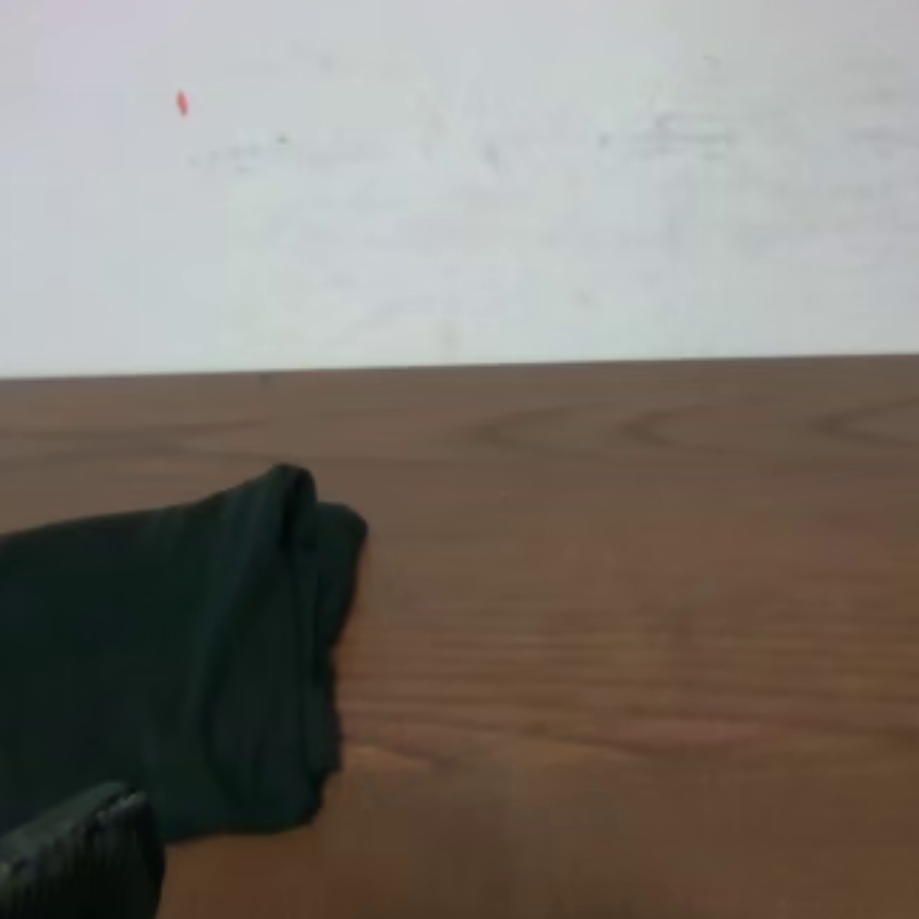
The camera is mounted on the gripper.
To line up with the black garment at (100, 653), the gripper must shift left.
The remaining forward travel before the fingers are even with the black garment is 8.2 in.
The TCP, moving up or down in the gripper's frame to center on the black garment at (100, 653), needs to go 5.0 in down.
